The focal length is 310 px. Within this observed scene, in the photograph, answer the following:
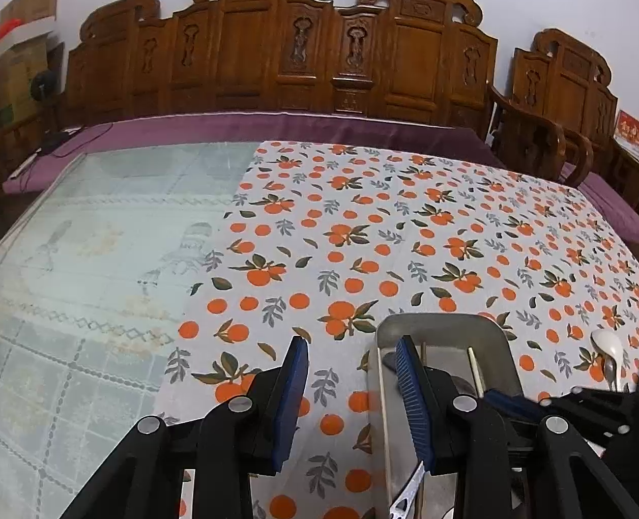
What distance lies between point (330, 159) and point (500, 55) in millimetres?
1116

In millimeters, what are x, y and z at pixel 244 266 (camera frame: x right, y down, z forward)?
(-88, 8, 364)

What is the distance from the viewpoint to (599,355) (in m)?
0.27

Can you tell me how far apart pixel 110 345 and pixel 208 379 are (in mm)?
129

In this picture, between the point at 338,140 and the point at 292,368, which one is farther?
the point at 338,140

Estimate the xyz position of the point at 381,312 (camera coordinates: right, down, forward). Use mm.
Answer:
(65, 56, 323)

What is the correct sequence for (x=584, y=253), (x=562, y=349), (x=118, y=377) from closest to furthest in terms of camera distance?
(x=118, y=377) → (x=562, y=349) → (x=584, y=253)

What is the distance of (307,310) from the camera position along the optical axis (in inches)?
12.66

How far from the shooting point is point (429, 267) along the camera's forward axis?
0.38 metres

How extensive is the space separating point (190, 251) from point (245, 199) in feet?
0.42

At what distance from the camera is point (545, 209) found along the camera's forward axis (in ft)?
1.71

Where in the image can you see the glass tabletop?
[98, 236]

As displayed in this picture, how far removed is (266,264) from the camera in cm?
36.8

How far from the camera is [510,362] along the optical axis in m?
0.22

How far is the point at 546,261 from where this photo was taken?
0.40m

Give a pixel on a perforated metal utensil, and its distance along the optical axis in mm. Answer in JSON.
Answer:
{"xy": [404, 501], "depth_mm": 180}

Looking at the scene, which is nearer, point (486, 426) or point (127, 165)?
point (486, 426)

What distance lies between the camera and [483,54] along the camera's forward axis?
97.8 centimetres

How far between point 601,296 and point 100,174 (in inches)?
38.76
